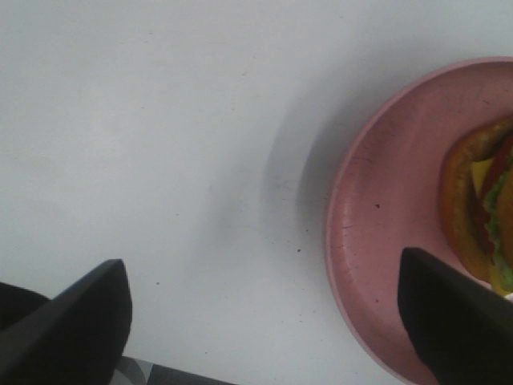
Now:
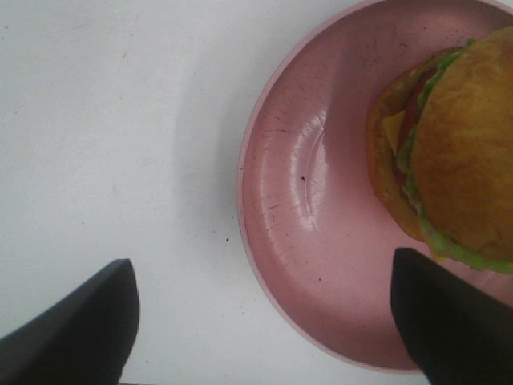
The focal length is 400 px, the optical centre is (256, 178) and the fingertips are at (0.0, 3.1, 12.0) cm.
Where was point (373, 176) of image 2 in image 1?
[446, 212]
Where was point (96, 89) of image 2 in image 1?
[214, 98]
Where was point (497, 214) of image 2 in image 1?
out of view
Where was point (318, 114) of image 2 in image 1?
[402, 150]
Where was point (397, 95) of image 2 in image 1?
[481, 145]
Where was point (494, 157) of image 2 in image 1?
out of view
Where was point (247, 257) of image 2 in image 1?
[325, 268]
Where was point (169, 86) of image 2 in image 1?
[276, 105]
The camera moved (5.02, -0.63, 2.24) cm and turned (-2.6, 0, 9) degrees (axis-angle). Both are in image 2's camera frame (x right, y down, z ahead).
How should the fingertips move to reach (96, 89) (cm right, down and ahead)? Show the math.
Same point in image 1: (214, 98)
Lens distortion: small
Without the rotation = (214, 98) rotated by (2.6, 0, -9) degrees = (200, 87)
Shift in x = 200 − 96 = 104 px
Pixels from centre = 200 − 256 = -56 px
Depth = (focal length × move right − pixels from centre × move ahead) ÷ shift = (400 × 5.02 − (-56) × 2.24) ÷ 104 = (2008 − (-125.44)) ÷ 104 = 2133.44 ÷ 104 = 20.5 cm
Right of the camera = (x − centre x) × depth ÷ focal length = (96 − 256) × 20.5 ÷ 400 = -8.2 cm
Down from the camera = (y − centre y) × depth ÷ focal length = (89 − 178) × 20.5 ÷ 400 = -4.6 cm
Offset = (right, down, depth) − fingertips = (-8.2, -4.6, 20.5) − (0.0, 3.1, 12.0) = (-8.2, -7.7, 8.5) cm
Is that point where the fingertips would close? no
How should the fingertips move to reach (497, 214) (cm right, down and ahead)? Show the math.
Same point in image 1: out of view, so can't triangulate
Depth by eye ≈ 15.0 cm
Right of the camera = (x − centre x) × depth ÷ focal length = (497 − 256) × 15.0 ÷ 400 = 9.0 cm
Down from the camera = (y − centre y) × depth ÷ focal length = (214 − 178) × 15.0 ÷ 400 = 1.4 cm
Offset = (right, down, depth) − fingertips = (9.0, 1.4, 15.0) − (0.0, 3.1, 12.0) = (9.0, -1.7, 3.0) cm
Is that point where the fingertips would close? no
